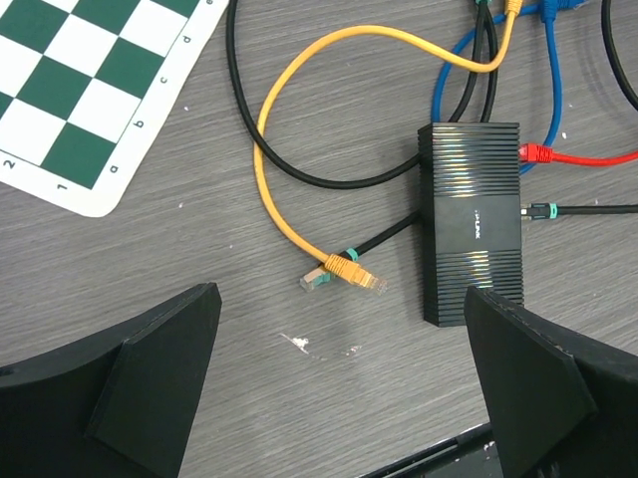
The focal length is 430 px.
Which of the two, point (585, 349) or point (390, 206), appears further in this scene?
point (390, 206)

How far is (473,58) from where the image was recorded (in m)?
0.33

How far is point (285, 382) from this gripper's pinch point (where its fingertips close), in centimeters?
17.1

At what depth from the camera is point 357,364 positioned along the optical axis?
0.30 m

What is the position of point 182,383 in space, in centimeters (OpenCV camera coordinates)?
(-3.7, 3.9, 11.9)

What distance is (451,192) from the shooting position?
28.5 centimetres

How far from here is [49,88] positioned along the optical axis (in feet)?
1.02

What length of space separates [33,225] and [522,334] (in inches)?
12.27

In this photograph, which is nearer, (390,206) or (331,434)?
(331,434)

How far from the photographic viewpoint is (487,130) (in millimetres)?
285

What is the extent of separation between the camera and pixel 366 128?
0.33 metres

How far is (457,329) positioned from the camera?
315 millimetres

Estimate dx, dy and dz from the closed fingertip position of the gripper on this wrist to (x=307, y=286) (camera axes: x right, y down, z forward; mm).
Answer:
(-15, 14, 148)

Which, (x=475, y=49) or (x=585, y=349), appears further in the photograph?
(x=475, y=49)

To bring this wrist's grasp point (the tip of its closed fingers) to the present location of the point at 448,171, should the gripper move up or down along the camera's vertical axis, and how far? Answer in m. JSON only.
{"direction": "up", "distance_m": 0.064}

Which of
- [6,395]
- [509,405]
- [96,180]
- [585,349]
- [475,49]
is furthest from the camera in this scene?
[475,49]

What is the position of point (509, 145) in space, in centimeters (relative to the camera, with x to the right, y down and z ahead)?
(13.2, -6.4, 28.8)

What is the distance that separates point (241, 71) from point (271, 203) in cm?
10.7

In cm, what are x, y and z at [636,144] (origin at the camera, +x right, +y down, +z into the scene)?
(27.9, -8.3, 35.6)

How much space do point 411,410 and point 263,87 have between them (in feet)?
0.86

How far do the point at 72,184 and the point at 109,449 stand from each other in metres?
0.27

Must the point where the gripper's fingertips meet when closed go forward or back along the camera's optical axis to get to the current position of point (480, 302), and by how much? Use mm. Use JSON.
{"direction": "back", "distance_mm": 21}

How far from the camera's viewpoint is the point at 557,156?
306 mm

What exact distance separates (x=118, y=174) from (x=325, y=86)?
0.17 m

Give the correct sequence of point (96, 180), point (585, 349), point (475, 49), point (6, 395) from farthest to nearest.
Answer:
1. point (475, 49)
2. point (96, 180)
3. point (585, 349)
4. point (6, 395)

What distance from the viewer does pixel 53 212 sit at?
11.82 inches
